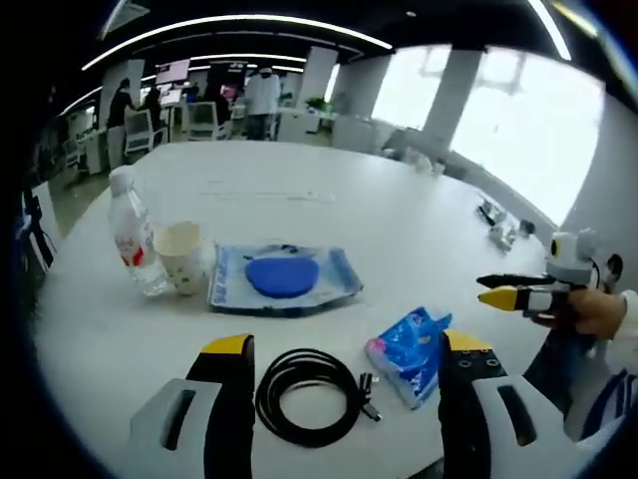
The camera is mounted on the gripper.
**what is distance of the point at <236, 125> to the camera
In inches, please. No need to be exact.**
It's about 91 inches away.

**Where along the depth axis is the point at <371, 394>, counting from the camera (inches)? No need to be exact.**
8 inches from the camera.

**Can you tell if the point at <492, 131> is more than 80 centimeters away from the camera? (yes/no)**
yes

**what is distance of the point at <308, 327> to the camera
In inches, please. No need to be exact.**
Roughly 10 inches.

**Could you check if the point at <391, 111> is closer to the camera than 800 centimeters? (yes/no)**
yes

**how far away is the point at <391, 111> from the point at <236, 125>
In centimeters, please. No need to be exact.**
Estimated: 271 centimeters.

